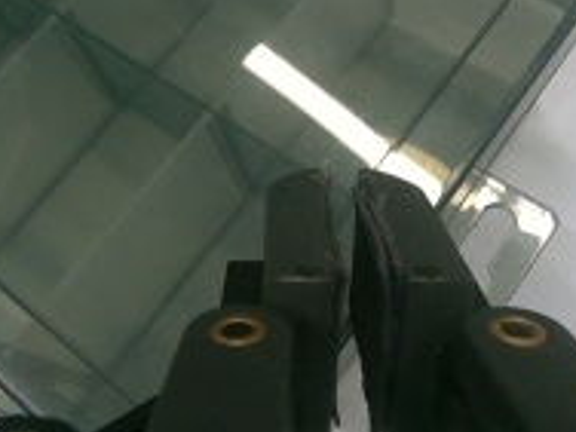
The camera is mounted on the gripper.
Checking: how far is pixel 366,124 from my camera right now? approximately 17.5 centimetres
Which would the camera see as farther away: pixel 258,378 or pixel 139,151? pixel 139,151
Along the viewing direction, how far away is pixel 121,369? approximately 16.0 centimetres
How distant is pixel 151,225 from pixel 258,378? approximately 8.2 centimetres
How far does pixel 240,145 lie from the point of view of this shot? approximately 14.9 centimetres
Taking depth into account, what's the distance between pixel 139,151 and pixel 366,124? approximately 6.2 centimetres
